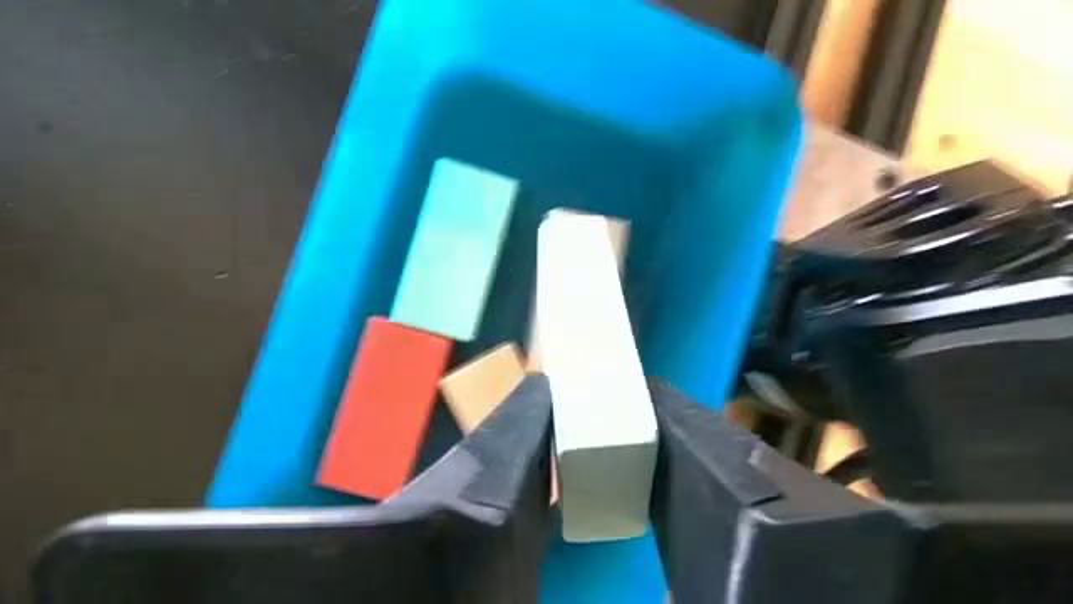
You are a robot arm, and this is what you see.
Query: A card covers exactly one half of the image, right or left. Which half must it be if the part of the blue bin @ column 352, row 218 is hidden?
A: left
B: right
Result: A
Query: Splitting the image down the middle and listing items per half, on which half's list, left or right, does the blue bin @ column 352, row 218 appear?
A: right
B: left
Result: B
